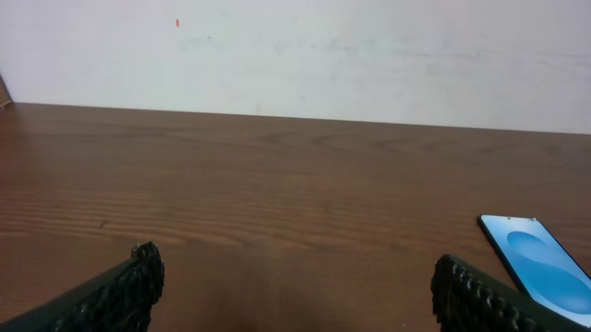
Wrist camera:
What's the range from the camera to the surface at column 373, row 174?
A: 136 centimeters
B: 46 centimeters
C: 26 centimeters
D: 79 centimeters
B: 46 centimeters
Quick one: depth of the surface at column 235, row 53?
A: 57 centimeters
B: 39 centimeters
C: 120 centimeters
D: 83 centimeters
A: 57 centimeters
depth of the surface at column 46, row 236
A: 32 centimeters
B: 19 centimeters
A: 32 centimeters
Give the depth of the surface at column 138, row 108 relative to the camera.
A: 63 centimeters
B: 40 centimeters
A: 63 centimeters
